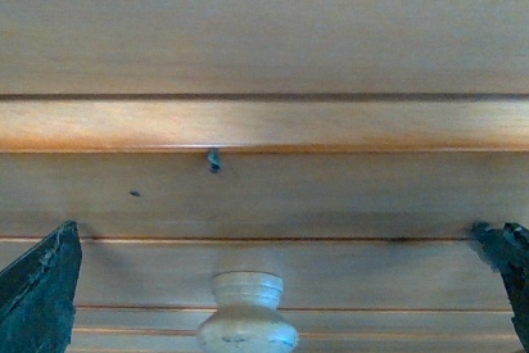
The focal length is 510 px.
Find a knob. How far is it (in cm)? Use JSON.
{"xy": [248, 330], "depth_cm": 11.1}
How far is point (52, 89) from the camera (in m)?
0.071
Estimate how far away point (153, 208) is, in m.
0.090
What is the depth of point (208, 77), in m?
0.068
